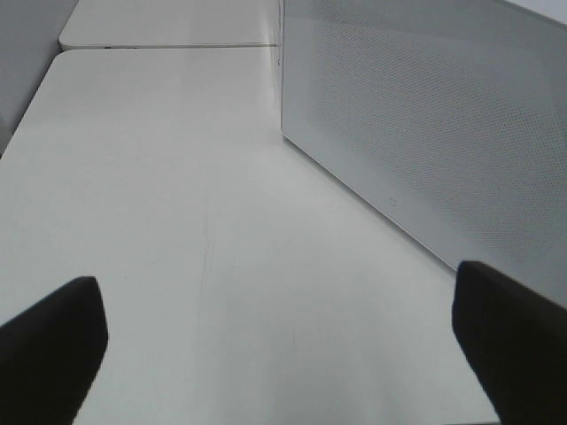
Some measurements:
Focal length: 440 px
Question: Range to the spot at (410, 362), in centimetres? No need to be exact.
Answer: 37 cm

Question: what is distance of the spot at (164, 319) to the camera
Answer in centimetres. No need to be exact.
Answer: 40 cm

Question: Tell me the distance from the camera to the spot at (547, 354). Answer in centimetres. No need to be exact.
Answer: 8 cm

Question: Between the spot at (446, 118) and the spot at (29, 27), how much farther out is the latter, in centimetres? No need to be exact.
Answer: 27 cm

